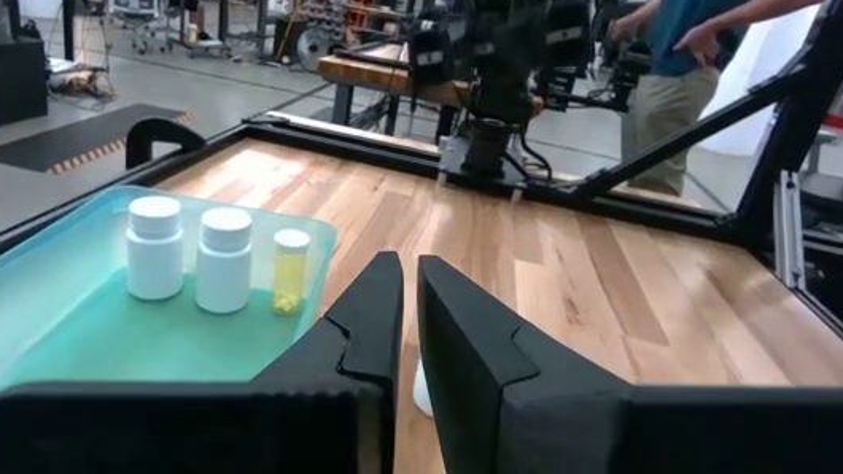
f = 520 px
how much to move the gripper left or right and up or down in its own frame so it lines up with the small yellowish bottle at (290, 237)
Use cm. Left: 6.8 cm; down: 10.8 cm
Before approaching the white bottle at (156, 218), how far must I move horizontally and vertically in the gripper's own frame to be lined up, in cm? Left: 16.2 cm; down: 8.8 cm
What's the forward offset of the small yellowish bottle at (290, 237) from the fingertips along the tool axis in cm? 25.4 cm
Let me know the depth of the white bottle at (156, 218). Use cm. 36.9 cm
